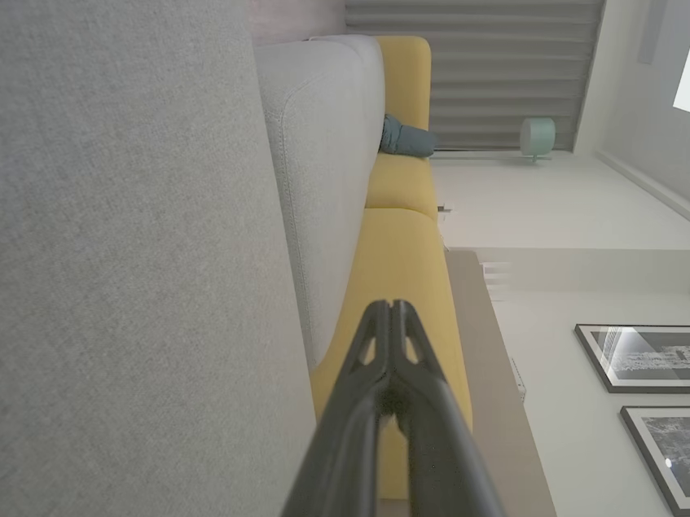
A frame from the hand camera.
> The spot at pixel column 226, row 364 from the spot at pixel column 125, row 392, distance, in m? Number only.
0.097
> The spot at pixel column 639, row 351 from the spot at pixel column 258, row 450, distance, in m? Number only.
1.968
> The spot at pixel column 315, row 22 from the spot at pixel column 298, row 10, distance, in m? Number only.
0.425
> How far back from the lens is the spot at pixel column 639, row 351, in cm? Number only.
166.7
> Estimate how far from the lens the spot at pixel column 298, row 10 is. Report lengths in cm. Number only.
193.6
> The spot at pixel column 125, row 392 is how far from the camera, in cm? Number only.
19.1
